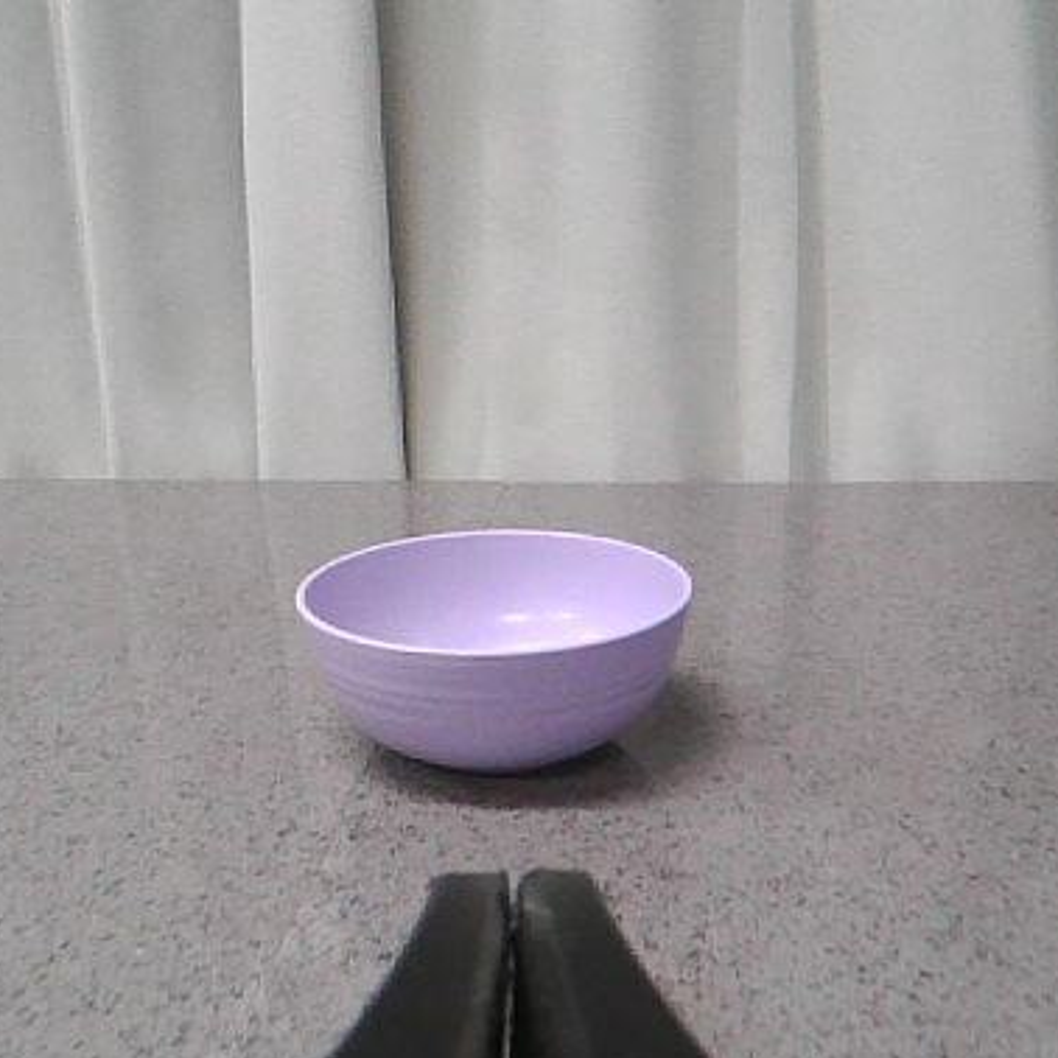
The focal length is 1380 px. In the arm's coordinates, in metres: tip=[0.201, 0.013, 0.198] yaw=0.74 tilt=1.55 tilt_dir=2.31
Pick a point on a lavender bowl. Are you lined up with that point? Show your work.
Lavender bowl: pixel (491, 608)
Spot straight below the gripper: below the image
Error right in the image ≈ -0.004 m
Error up in the image ≈ 0.386 m
Image right, in the arm's axes = (cos(yaw), sin(yaw)) = (cos(0.74), sin(0.74)) = (0.738, 0.674)
Image up, in the arm's axes = (-sin(yaw), cos(yaw)) = (-0.674, 0.738)
Move = error right · image right + error up · image up = -0.004 · (0.738, 0.674) + 0.386 · (-0.674, 0.738) = (-0.263, 0.282) m
Target = tip + move = (0.201, 0.013) + (-0.263, 0.282) = (-0.062, 0.295) m
Distance to move = √((-0.263)² + 0.282²) = 0.386 m
Lined up (within 0.02 m)? 0.386 ≥ 0.02, so no
